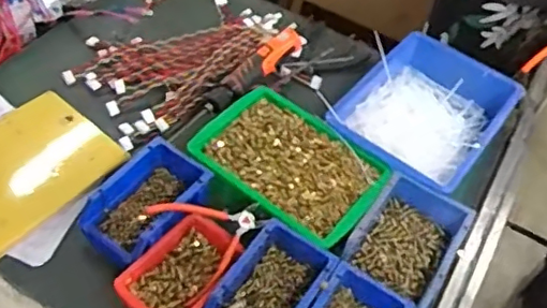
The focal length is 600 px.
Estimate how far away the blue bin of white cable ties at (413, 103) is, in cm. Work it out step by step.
Edges: (364, 75), (481, 156)
True span across the line of sight ≈ 22.5 cm
Span in pixels = √((481 - 364)² + (156 - 75)²) = 142 px
Depth = focal length · true span / span in pixels = 600 · 22.5 / 142 = 95.1 cm
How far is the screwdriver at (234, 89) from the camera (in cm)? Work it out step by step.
Edges: (168, 140), (298, 32)
True span across the line of sight ≈ 27.6 cm
Span in pixels = √((298 - 168)² + (140 - 32)²) = 169 px
Depth = focal length · true span / span in pixels = 600 · 27.6 / 169 = 98.0 cm
